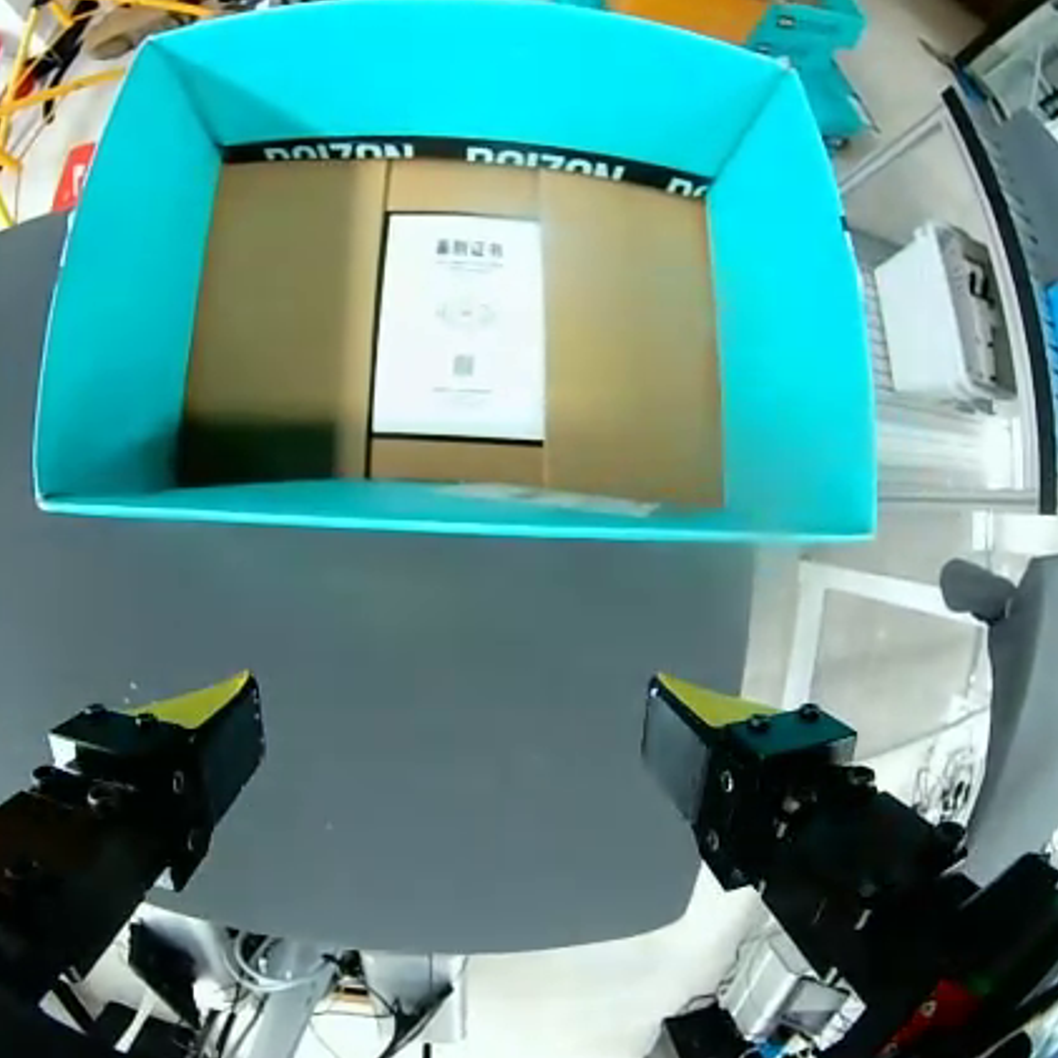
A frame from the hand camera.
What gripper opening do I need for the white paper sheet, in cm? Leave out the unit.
11.2

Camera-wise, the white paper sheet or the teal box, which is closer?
teal box

